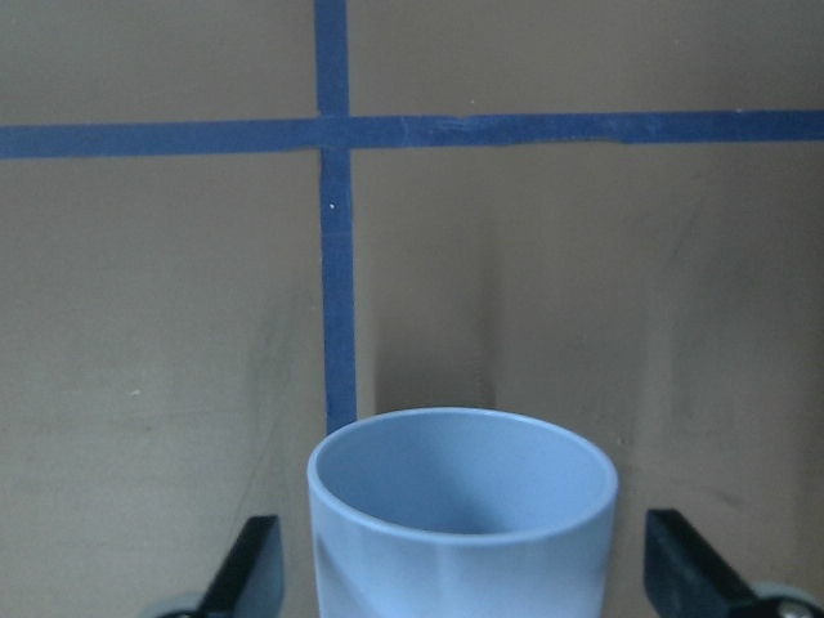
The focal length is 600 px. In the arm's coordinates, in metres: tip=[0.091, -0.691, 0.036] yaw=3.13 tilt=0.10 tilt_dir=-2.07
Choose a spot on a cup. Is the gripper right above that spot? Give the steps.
Cup: at (453, 511)
Spot straight below the gripper: (459, 525)
Error right in the image ≈ 0.000 m
Error up in the image ≈ -0.003 m
Image right, in the arm's axes = (cos(yaw), sin(yaw)) = (cos(3.13), sin(3.13)) = (-1.000, 0.012)
Image up, in the arm's axes = (-sin(yaw), cos(yaw)) = (-0.012, -1.000)
Move = error right * image right + error up * image up = 0.000 * (-1.000, 0.012) + (-0.003) * (-0.012, -1.000) = (0.000, 0.003) m
Goal = tip + move = (0.091, -0.691) + (0.000, 0.003) = (0.091, -0.688) m
Distance to move = sqrt(0.000^2 + 0.003^2) = 0.003 m
Lined up (within 0.02 m)? 0.003 < 0.02, so yes
